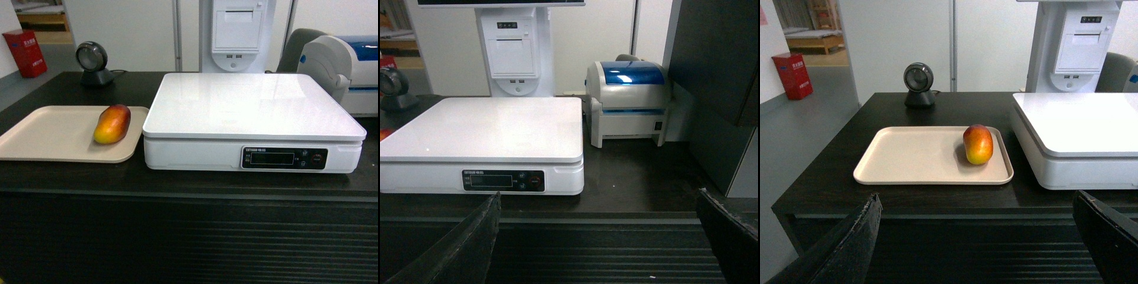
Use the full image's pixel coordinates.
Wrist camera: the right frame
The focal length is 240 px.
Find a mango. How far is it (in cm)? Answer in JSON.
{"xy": [978, 144], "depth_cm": 46.7}
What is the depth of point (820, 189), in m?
0.431
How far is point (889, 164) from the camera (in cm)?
49.4
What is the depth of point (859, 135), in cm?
60.9
